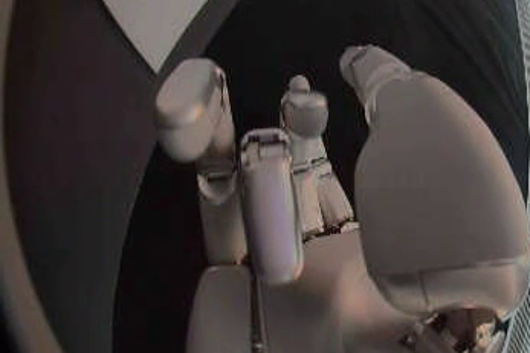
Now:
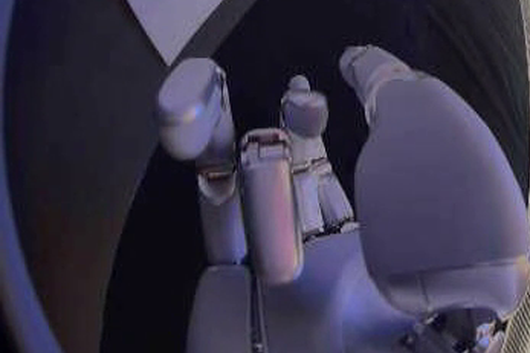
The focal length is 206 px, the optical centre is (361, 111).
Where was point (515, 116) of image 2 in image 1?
[511, 93]
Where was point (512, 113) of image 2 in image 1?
[508, 90]
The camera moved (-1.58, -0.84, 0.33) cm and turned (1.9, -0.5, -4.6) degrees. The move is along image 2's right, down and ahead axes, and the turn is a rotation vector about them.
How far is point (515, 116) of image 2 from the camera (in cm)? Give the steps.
Same point in image 1: (511, 93)
Lens distortion: too large to triangulate
Depth ≈ 148.4 cm
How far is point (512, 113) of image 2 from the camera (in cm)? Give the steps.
Same point in image 1: (508, 90)
Lens distortion: too large to triangulate
Depth ≈ 145.5 cm
